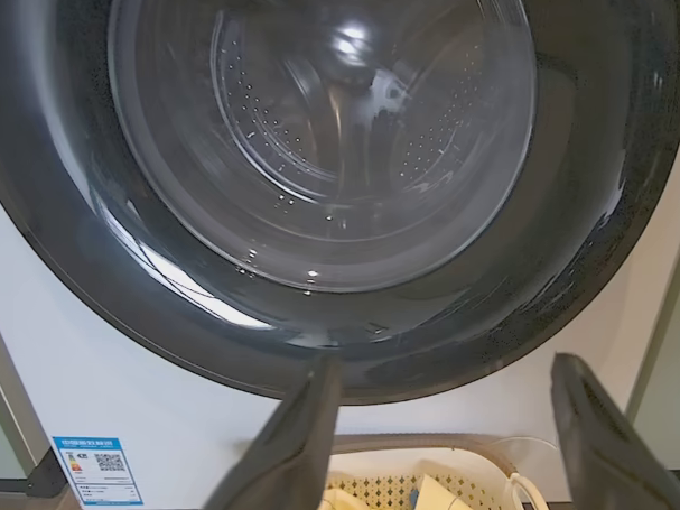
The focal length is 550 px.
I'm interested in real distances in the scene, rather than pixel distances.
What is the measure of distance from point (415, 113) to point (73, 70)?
245mm

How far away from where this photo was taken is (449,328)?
45.5cm

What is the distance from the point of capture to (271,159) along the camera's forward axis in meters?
0.48

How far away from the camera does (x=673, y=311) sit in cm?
47.5

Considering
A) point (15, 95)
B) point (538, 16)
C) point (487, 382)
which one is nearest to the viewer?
point (538, 16)

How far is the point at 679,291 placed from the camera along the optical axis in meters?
0.47

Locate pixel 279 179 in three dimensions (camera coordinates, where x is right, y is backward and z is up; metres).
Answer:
(-0.047, -0.486, 0.062)

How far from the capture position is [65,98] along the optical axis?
1.468ft

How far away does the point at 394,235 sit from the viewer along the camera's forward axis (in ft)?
1.55

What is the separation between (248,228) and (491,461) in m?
0.34

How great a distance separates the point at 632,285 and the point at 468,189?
0.19 m

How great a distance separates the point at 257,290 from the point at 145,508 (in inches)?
14.10

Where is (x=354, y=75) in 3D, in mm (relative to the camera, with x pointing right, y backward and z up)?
(14, -435, 135)

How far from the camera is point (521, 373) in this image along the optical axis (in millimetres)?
524

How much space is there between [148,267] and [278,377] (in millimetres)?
140

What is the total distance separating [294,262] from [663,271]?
1.112 ft

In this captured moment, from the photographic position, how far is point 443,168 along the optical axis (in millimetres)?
441

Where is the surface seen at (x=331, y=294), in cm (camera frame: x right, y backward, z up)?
(-0.6, -48.5, -3.4)

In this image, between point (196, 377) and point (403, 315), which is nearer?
point (403, 315)

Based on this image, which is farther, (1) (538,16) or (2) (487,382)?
(2) (487,382)

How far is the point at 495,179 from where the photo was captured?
1.396 feet

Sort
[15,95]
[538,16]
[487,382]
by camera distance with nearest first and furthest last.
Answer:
[538,16] < [15,95] < [487,382]

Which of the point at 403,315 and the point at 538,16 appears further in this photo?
the point at 403,315
